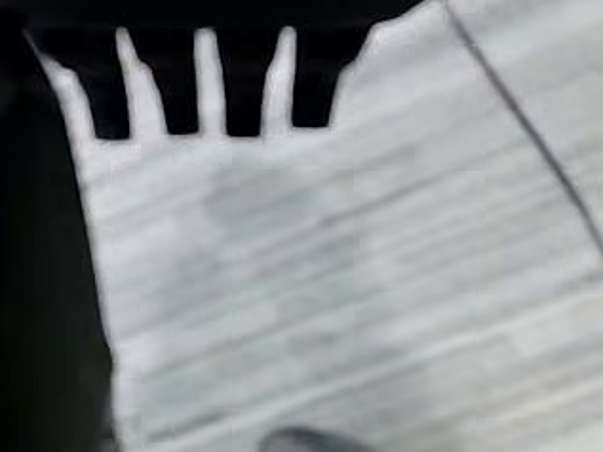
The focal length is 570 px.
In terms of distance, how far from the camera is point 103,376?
99mm

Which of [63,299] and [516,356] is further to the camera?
[516,356]

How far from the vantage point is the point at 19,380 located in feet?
0.24

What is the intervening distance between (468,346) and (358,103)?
0.825 feet

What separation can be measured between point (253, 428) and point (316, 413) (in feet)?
0.21

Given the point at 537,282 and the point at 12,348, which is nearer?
the point at 12,348

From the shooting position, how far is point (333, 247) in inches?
22.80

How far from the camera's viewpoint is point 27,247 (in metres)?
0.07

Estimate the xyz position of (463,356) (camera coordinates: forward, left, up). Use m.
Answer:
(0.572, -0.146, -0.117)

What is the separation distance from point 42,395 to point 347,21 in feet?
0.22

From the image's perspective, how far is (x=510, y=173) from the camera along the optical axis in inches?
22.57

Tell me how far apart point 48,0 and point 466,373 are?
56.2cm

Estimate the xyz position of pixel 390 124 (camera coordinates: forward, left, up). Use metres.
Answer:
(0.578, -0.088, 0.102)

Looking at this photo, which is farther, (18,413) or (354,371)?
(354,371)

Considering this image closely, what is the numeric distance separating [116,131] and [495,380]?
51.2cm

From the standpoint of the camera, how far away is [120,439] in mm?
596

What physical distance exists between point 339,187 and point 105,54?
48.5 centimetres

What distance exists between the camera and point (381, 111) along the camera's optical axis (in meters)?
0.58

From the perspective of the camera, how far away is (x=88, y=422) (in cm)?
9.2

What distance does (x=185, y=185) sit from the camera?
59.3 cm

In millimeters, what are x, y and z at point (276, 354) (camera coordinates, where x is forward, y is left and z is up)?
(582, 26, -124)
